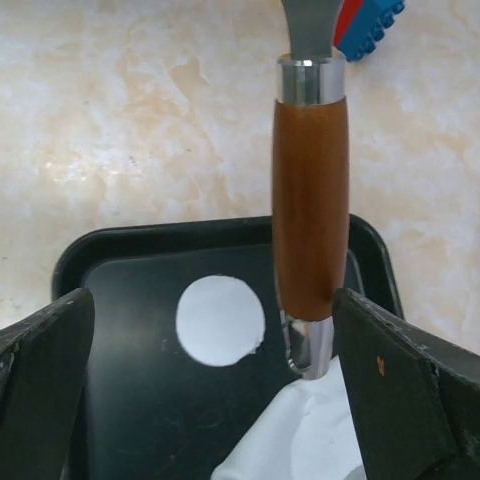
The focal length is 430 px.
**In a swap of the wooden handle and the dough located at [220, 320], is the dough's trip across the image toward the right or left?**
right

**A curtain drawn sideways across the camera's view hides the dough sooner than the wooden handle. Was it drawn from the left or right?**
left

